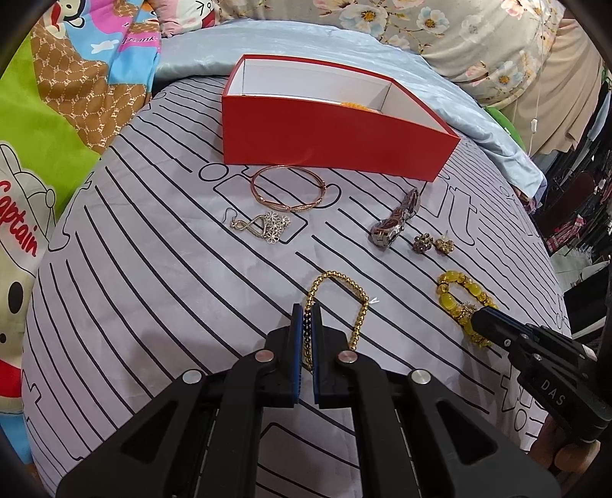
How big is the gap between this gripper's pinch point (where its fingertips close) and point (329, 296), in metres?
0.022

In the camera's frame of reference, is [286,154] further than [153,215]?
Yes

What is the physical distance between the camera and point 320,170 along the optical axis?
0.682 ft

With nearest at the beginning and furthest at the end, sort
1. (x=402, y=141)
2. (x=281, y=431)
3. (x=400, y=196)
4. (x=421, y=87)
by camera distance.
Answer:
1. (x=281, y=431)
2. (x=402, y=141)
3. (x=400, y=196)
4. (x=421, y=87)

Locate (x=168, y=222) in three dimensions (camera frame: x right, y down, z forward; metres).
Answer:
(-0.099, -0.019, 0.148)

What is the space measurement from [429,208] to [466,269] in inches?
2.86

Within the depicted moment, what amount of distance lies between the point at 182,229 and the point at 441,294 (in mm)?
200

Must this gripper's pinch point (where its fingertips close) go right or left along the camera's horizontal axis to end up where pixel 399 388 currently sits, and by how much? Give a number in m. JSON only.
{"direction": "right", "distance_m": 0.032}

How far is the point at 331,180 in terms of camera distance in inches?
8.00

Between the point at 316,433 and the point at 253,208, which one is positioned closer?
the point at 316,433

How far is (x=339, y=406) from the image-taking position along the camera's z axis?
2.53 inches

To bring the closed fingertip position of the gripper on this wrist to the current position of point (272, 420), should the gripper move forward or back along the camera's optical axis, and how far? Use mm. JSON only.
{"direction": "back", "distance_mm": 31}

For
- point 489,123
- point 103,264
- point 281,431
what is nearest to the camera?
point 281,431

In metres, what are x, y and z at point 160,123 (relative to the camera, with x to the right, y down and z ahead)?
(-0.172, -0.148, 0.210)

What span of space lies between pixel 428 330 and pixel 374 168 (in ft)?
0.509

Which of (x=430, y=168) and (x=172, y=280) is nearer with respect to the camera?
(x=172, y=280)

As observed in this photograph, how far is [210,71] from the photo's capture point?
0.952 ft

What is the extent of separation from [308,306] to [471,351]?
0.139 m

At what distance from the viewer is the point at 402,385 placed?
0.066 m

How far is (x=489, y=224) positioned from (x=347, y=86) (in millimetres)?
277

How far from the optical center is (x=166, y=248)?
13.8 cm

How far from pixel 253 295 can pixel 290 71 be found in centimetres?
30.4

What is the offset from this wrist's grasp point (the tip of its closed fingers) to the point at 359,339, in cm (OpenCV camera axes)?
(3.3, 2.1, 0.4)

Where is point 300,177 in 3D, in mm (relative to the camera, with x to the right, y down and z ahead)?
(-5, -62, 197)

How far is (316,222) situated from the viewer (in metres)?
0.175

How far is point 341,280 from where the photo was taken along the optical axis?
0.503ft

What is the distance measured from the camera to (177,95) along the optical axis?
0.258 meters
